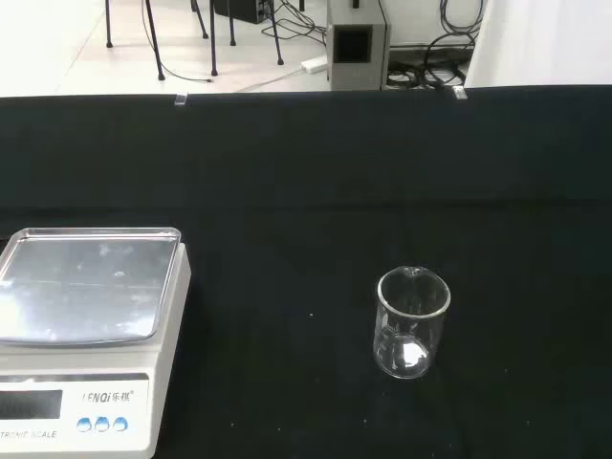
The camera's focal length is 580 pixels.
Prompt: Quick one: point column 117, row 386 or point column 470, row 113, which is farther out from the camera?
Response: point column 470, row 113

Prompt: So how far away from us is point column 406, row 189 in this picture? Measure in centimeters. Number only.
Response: 83.8

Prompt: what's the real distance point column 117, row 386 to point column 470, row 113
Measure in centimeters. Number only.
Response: 63.0

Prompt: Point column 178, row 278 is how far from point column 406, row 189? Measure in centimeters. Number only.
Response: 36.7

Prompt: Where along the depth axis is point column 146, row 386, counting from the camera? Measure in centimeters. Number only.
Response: 53.3

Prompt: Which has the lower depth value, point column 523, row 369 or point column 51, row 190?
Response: point column 523, row 369

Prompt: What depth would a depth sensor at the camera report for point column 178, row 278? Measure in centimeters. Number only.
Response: 63.0

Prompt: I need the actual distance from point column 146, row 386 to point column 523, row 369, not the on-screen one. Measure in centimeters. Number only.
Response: 37.2

